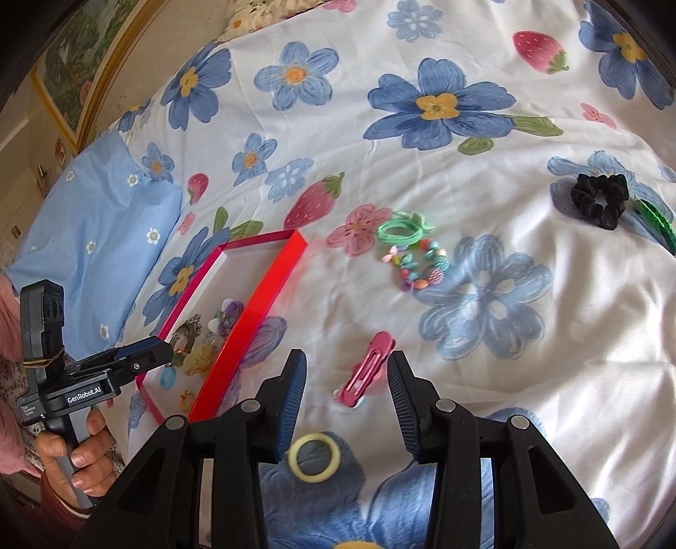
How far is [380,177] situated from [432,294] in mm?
203

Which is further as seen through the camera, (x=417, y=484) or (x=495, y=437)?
(x=417, y=484)

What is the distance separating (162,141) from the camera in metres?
0.549

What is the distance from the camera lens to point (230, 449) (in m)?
0.056

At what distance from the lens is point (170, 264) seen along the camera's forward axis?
0.556 meters

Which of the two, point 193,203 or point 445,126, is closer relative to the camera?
point 445,126

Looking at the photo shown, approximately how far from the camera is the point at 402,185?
0.955 ft

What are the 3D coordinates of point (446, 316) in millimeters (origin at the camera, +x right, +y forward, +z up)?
(75, 178, -20)

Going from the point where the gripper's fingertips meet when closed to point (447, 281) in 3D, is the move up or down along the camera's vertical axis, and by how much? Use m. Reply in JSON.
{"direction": "up", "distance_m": 0.043}

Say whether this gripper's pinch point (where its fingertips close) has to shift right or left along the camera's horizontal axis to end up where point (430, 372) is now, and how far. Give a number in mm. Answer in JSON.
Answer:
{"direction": "right", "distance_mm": 57}

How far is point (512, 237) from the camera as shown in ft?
0.593

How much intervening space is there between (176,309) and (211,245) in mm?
172

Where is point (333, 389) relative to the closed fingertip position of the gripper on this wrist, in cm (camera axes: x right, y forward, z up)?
(-0.9, 5.4, -3.7)

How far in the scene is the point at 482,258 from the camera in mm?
189

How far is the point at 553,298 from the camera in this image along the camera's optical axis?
14.2 centimetres

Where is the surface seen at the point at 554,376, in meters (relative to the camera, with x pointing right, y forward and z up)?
(0.126, 0.109, -0.052)

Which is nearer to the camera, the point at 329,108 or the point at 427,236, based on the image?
the point at 427,236

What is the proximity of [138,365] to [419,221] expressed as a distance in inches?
10.84

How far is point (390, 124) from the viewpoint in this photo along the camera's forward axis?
39.9 cm

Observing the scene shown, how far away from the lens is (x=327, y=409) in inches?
6.82

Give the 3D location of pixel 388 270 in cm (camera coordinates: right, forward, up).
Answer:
(4.2, 23.4, 1.7)

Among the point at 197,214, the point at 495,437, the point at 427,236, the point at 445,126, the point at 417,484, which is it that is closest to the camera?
the point at 495,437

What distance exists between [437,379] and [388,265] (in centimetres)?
11.7

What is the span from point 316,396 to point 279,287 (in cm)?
14.7

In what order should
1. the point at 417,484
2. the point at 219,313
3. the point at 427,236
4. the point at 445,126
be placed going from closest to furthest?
the point at 417,484, the point at 427,236, the point at 219,313, the point at 445,126

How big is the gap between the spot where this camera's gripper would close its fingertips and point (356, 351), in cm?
7.0
